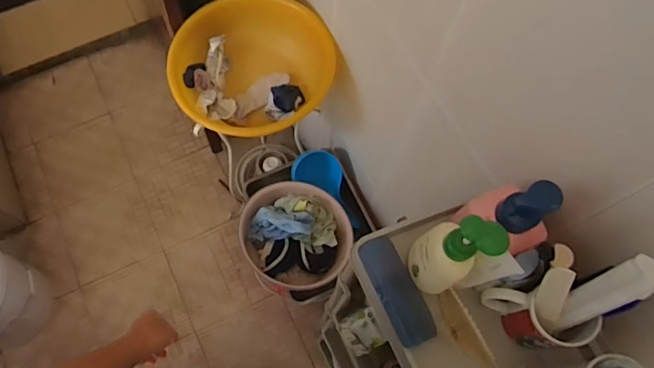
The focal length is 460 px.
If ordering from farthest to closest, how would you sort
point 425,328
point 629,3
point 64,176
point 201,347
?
point 64,176 → point 201,347 → point 425,328 → point 629,3

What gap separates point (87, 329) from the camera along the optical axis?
1.440 m

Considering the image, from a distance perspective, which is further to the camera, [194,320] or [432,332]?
[194,320]

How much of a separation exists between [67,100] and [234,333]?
115.8cm

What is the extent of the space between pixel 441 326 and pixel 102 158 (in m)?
1.486

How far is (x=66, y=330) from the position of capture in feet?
4.735

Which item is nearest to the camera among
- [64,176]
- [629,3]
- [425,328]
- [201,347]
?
[629,3]

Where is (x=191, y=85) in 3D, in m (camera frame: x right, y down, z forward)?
(-0.316, -0.229, 1.056)

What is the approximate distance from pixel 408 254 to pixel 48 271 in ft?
4.632

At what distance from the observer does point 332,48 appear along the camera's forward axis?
1064mm

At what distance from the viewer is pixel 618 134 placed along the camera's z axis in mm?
551

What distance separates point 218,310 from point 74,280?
1.755ft

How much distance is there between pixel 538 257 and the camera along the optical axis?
1.831ft

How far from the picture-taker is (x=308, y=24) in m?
1.068

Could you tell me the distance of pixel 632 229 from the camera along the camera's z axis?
0.565 m

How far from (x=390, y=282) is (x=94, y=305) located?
1.253 metres

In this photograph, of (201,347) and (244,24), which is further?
(201,347)

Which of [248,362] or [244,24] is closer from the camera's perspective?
[244,24]

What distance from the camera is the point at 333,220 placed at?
1.229 meters

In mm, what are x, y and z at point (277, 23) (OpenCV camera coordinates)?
(-120, -371, 1087)

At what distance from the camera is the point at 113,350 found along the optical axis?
56.4 cm

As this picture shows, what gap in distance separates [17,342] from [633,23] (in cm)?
178.7

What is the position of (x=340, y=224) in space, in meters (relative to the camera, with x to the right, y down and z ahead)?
(0.030, 0.108, 1.222)
